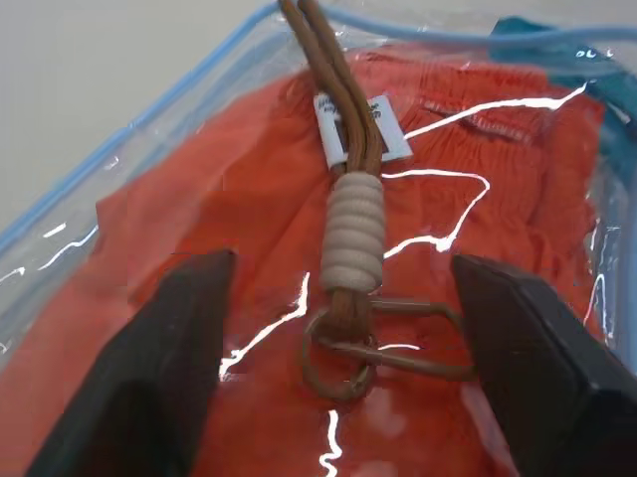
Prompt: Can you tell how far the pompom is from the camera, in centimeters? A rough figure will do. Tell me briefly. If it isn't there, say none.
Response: none

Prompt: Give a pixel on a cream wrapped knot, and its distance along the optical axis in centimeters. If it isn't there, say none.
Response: (356, 231), 10 centimeters

